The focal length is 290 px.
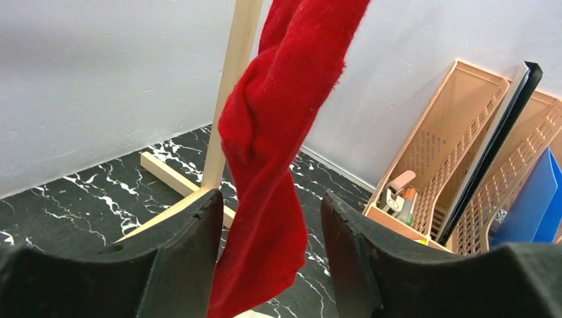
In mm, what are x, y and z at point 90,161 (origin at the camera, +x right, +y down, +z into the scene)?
(-279, -1, 427)

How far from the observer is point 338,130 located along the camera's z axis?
670mm

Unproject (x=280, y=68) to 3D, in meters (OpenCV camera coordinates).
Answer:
(0.001, -0.027, 0.083)

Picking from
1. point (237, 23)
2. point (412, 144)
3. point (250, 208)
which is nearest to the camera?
point (250, 208)

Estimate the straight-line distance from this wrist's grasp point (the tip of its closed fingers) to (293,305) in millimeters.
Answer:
250

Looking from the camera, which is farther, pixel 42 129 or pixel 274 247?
pixel 42 129

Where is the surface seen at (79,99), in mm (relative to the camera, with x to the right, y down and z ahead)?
(-259, -82, 374)

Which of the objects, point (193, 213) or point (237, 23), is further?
point (237, 23)

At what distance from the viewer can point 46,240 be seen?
1.050ft

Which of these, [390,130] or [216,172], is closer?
[216,172]

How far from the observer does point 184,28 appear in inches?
18.05

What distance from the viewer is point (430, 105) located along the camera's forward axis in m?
0.467

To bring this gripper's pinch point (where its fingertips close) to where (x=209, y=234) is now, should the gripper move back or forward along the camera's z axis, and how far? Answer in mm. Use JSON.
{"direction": "back", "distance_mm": 33}

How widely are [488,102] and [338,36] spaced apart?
0.543 meters

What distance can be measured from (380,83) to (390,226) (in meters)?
0.324

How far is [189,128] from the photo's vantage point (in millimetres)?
583

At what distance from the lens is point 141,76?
17.12 inches

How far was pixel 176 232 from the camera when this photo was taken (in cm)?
8.7

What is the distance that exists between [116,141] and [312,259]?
1.155ft

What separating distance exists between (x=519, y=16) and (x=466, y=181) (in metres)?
0.310

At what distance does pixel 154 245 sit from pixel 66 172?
0.421 metres

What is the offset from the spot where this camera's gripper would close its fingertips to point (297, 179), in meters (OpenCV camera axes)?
(0.045, 0.017, 0.405)

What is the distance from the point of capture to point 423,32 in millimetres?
520

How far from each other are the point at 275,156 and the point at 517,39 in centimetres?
56.6

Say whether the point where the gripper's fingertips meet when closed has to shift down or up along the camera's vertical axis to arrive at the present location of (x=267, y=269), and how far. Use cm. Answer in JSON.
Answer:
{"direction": "down", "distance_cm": 3.0}

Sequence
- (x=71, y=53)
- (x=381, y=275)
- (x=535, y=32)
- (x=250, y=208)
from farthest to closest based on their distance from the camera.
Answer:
(x=535, y=32), (x=71, y=53), (x=250, y=208), (x=381, y=275)

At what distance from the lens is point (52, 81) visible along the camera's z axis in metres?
0.336
